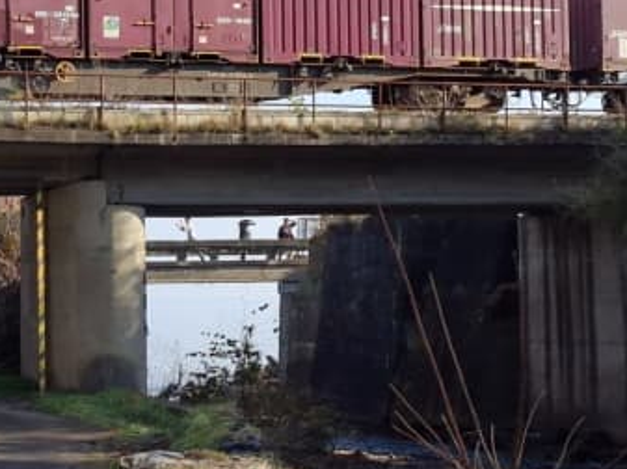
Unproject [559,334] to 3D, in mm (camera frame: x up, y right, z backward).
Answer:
(-2241, 5540, -35128)

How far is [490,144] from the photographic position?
30.9 meters

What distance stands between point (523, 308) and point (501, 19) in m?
6.86

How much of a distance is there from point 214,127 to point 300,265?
26674 millimetres

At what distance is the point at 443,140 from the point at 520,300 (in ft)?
25.8

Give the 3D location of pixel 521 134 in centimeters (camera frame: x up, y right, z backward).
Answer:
(201, 420, -3120)

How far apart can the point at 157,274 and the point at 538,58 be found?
2301 centimetres

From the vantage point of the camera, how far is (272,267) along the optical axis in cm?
5602

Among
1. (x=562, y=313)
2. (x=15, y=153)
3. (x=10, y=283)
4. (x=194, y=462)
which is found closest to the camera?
(x=194, y=462)

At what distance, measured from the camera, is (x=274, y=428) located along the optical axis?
2635cm

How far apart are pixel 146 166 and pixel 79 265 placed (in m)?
2.32

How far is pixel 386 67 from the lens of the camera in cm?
3379

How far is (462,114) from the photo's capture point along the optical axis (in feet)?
102

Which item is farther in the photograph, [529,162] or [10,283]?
[10,283]

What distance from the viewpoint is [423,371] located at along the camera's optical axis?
40.1 meters

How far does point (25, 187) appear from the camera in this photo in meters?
31.5

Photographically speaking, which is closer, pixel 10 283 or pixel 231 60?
pixel 231 60

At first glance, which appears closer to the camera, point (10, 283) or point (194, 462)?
point (194, 462)

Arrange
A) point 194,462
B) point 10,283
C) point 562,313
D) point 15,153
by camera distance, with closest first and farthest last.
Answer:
1. point 194,462
2. point 15,153
3. point 562,313
4. point 10,283

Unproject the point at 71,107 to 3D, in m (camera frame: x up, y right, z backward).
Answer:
(2.36, -4.47, -28.30)

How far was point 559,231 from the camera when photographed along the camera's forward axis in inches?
1370

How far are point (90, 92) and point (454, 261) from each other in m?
12.8

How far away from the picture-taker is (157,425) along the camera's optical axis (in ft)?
83.4
